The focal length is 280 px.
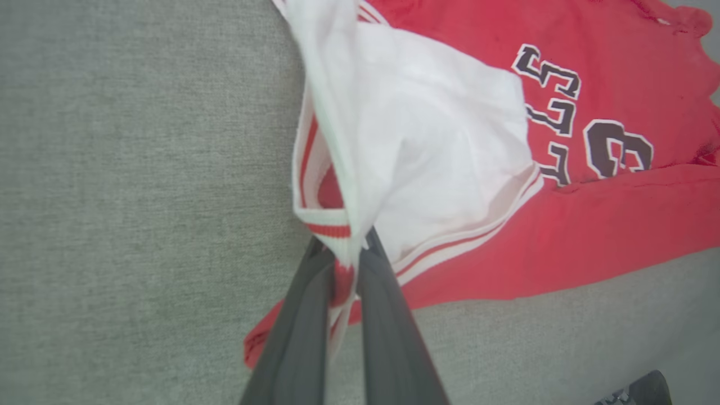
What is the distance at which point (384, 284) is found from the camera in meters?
0.072

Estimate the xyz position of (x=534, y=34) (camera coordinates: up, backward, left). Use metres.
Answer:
(0.117, -0.197, -0.130)

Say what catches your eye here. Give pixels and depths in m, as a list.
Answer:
- sleeve (439, 129): 0.145 m

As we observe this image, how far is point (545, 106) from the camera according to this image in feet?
0.622

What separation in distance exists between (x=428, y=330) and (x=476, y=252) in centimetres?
5.2

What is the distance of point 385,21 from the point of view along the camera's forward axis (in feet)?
0.506

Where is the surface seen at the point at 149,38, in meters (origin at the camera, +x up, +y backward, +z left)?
(0.076, -0.131, 0.102)

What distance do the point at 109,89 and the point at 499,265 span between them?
224 millimetres

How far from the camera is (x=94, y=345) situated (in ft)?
0.360

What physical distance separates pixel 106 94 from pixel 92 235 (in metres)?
0.065

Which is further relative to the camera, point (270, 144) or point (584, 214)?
point (584, 214)

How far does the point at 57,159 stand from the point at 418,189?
0.542 feet

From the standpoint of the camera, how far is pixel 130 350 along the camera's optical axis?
11.3 centimetres

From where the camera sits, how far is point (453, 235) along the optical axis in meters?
0.148

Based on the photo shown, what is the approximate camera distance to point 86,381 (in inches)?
4.24

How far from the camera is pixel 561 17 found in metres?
0.210
